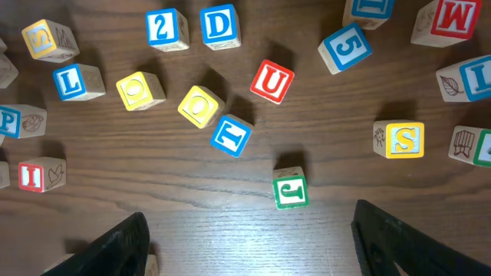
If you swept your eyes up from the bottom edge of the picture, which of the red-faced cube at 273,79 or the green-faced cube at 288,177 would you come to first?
the green-faced cube
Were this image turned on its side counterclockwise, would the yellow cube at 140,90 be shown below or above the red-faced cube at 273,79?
below
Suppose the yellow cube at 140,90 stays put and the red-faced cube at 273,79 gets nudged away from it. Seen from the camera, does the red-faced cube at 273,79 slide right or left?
right
